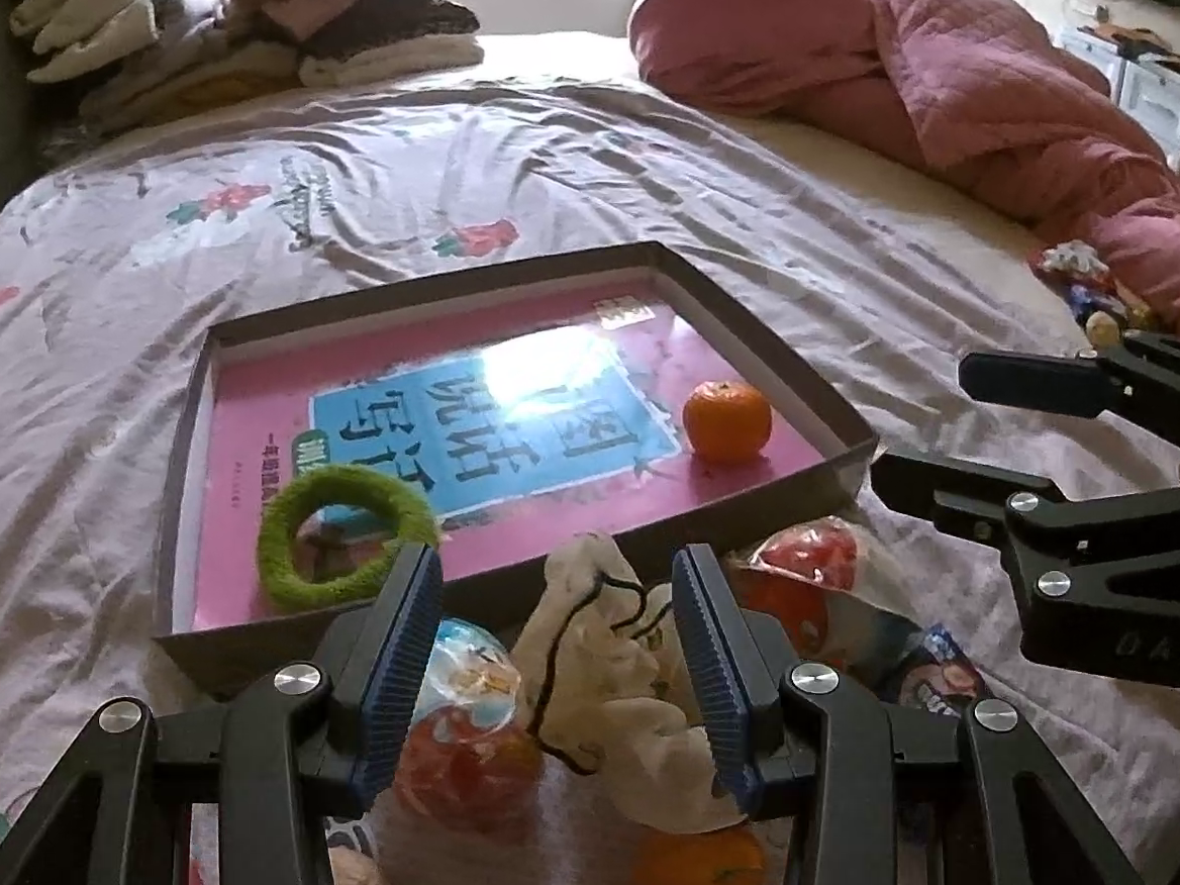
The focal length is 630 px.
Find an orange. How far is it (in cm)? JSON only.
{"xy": [727, 419], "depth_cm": 26.6}
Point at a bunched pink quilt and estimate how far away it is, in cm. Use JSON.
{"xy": [977, 88], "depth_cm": 55.4}
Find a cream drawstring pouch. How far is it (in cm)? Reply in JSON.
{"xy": [612, 654], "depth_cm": 13.3}
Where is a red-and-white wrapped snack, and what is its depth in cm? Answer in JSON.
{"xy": [804, 575], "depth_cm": 18.0}
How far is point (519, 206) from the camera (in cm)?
52.4
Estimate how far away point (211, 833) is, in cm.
14.3
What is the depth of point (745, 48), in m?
0.779
